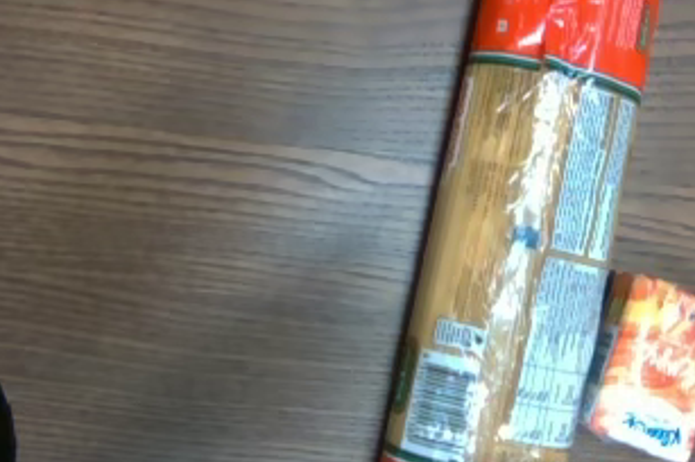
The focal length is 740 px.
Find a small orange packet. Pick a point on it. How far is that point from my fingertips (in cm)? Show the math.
Where the fingertips would meet: pixel (385, 422), depth ≈ 9.5 cm
Small orange packet: pixel (666, 329), depth ≈ 33.3 cm
Forward = object depth - fingertip depth = 33.3 - 9.5 = 23.8 cm
Right of the fingertips ≈ 12.5 cm
Down from the fingertips ≈ 4.2 cm
Distance = √(forward² + right² + down²) = √(23.8² + 12.5² + 4.2²) = 27.2 cm
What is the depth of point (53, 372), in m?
0.327
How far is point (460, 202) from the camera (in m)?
0.329
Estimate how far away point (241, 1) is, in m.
0.350
